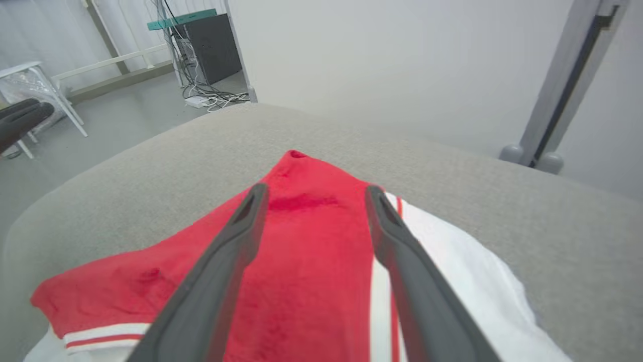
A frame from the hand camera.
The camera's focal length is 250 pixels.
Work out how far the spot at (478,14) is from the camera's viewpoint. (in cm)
43 centimeters

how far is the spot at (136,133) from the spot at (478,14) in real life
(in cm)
169 centimeters

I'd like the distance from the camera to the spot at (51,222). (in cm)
30 centimeters

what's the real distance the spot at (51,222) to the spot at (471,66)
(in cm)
73 centimeters

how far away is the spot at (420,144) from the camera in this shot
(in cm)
34 centimeters

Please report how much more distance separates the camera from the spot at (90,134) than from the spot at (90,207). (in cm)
124 centimeters

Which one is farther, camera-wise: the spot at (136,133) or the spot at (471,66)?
the spot at (136,133)

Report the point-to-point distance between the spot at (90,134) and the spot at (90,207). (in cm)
174 centimeters

